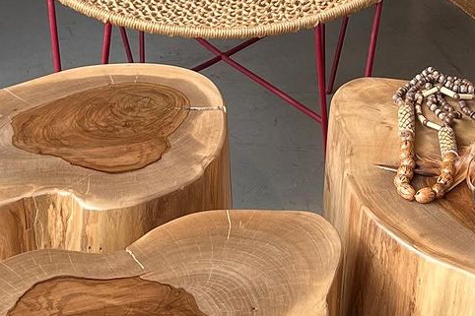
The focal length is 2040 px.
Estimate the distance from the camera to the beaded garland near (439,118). 2.6 metres
